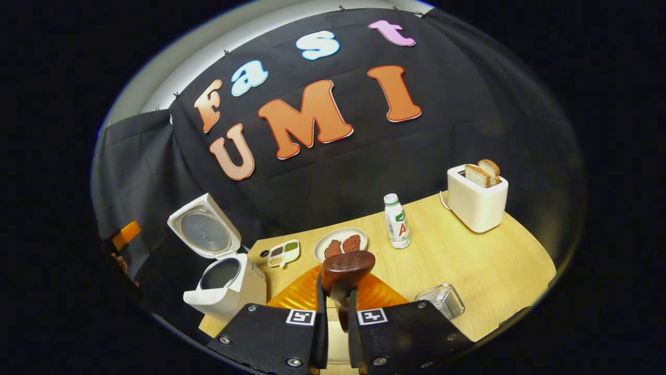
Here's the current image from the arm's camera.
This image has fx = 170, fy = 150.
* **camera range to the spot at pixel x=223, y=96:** 59.8 cm
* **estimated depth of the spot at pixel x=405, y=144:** 61.5 cm
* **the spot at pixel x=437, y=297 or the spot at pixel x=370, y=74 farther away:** the spot at pixel x=370, y=74
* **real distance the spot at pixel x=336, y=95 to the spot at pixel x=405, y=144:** 35.5 cm
